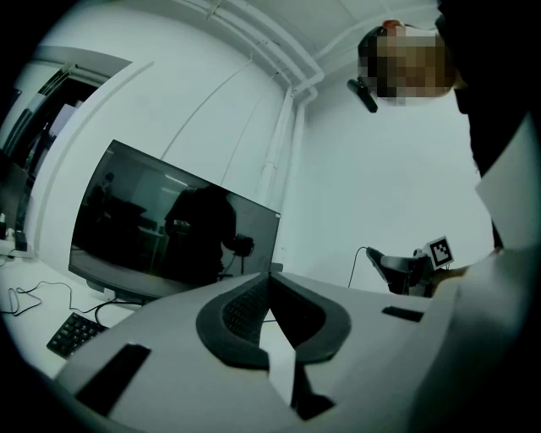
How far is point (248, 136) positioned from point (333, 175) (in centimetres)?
71.0

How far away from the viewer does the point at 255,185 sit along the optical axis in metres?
0.767

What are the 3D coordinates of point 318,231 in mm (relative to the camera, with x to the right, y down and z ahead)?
(353, 126, 897)

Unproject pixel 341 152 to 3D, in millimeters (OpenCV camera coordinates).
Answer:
(606, -528, 948)

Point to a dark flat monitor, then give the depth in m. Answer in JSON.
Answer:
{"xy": [169, 228], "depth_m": 0.283}

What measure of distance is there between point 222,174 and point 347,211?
80.2 centimetres

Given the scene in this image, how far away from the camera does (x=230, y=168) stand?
0.663 meters

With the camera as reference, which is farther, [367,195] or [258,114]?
[258,114]

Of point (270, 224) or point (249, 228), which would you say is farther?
point (270, 224)

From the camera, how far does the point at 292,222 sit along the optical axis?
0.962 metres

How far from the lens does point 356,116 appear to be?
90.4cm

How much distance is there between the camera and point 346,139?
3.093ft

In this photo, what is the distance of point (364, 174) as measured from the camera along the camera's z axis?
0.750m

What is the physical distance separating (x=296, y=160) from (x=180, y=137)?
2.574 ft

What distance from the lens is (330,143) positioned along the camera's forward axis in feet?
3.510

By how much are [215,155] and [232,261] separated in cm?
54.4

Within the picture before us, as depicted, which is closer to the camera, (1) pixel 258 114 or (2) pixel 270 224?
(2) pixel 270 224

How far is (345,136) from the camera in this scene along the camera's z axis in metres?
0.955
